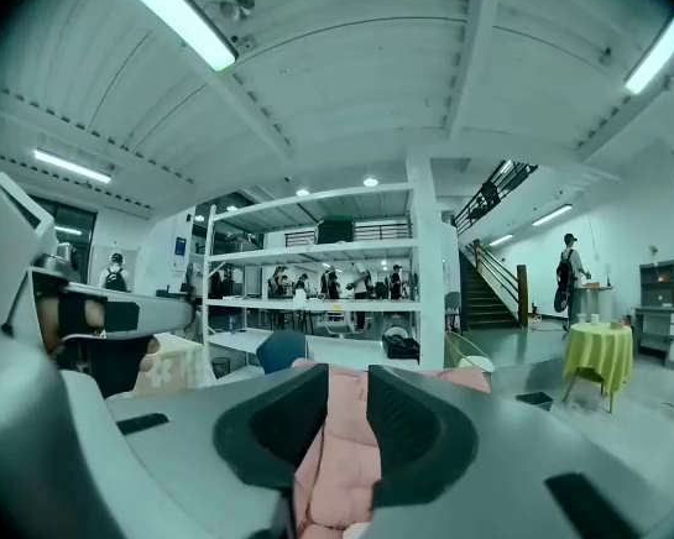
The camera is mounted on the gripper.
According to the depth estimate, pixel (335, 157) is 2.0 meters from the camera.
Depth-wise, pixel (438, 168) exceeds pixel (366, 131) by 3.4 meters.
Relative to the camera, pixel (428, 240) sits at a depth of 1.4 meters.
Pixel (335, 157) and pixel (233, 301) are 1.8 meters apart.
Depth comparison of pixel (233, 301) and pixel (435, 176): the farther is pixel (435, 176).
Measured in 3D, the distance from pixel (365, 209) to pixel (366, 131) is 1.0 meters.
